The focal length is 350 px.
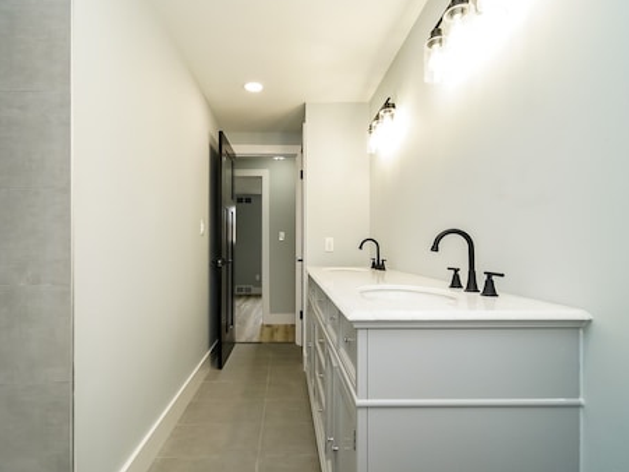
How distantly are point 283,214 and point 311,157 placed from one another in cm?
196

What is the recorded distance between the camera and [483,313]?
86 centimetres

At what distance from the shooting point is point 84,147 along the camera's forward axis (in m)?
1.16

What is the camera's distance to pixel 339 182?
317 cm

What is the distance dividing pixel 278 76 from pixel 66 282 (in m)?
2.20

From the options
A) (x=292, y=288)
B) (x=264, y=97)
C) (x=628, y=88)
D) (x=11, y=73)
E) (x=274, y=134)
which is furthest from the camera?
(x=292, y=288)

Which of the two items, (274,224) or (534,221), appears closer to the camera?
(534,221)

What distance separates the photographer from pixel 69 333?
1.07 m

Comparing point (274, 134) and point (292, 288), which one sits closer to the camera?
point (274, 134)

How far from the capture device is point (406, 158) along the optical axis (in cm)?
222

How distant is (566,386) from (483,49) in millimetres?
1201

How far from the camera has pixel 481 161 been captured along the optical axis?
1418 millimetres

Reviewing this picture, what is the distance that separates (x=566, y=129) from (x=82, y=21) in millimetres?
1559

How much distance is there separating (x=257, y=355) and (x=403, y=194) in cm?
221

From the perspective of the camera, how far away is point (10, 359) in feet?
3.43

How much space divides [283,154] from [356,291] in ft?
9.36

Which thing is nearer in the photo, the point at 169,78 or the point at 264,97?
the point at 169,78

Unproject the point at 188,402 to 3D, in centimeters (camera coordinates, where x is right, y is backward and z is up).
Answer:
(-88, -231, -116)

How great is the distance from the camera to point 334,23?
2098mm

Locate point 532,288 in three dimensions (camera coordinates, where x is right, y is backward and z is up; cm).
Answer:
(66, -112, -16)

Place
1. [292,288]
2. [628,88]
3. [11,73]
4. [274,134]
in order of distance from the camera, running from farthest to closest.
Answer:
[292,288], [274,134], [11,73], [628,88]

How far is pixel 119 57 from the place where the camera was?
1431mm

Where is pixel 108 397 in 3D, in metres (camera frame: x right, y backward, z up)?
(-0.81, -1.28, -0.63)
